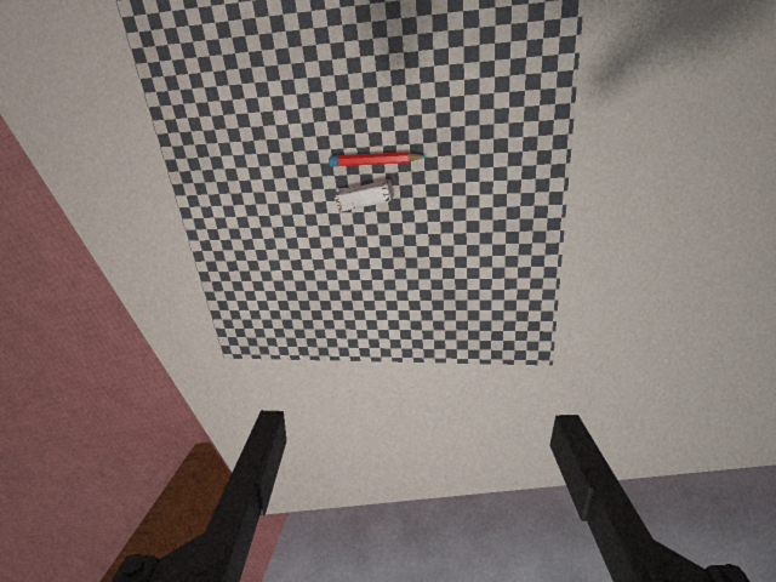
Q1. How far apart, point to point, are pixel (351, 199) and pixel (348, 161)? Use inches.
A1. approximately 1.3 inches

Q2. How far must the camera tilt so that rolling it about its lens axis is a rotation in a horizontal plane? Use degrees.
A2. approximately 29 degrees

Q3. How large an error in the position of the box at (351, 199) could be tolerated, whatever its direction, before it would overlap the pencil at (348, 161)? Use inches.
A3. approximately 0.6 inches

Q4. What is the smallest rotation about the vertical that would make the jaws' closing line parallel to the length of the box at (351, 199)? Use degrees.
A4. approximately 15 degrees

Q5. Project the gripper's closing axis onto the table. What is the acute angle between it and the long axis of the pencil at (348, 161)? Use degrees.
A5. approximately 5 degrees

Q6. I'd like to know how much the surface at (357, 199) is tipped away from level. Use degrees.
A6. approximately 1 degree

